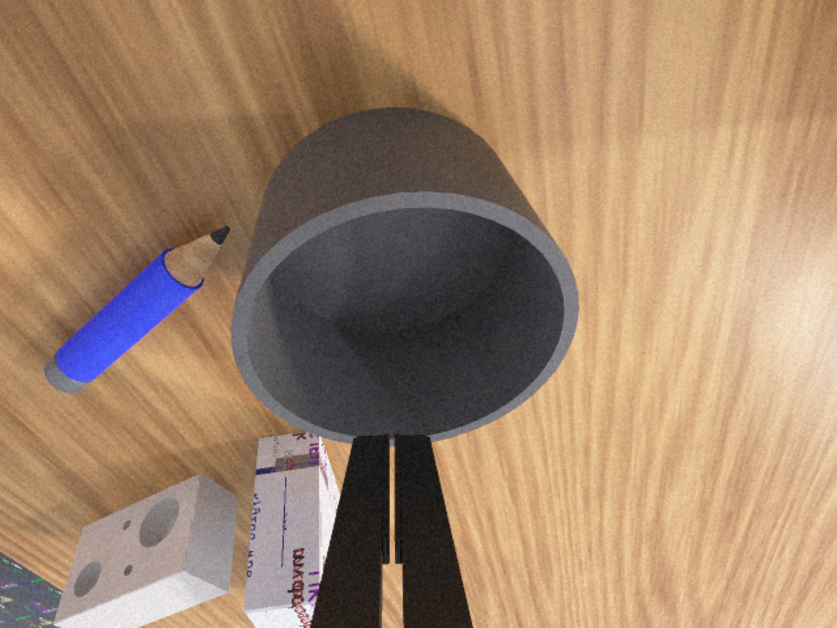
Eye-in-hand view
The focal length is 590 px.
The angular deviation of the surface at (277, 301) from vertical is 4°.
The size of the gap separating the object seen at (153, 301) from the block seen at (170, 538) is 3.0 inches.
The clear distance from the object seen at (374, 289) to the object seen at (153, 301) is 0.3 inches.
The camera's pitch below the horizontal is 47°.
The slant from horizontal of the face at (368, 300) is 0°.
